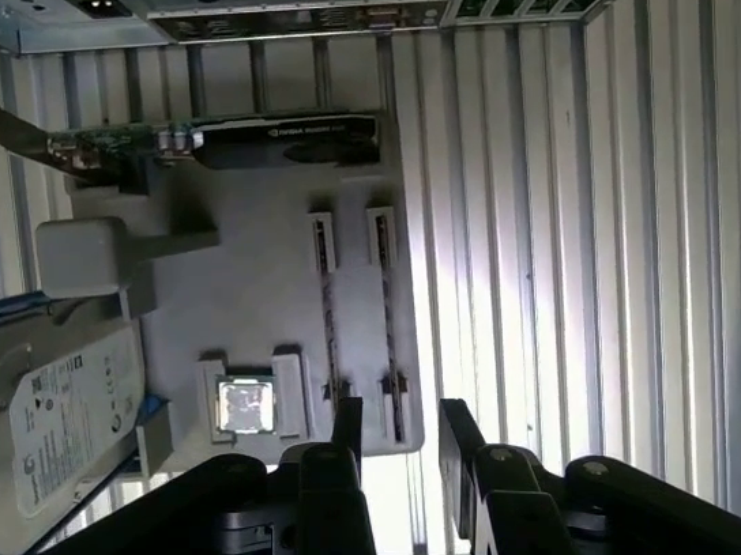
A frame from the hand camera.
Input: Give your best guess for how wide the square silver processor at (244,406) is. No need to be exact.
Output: Approximately 3 cm.
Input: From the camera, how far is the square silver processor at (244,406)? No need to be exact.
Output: Approximately 33 cm.
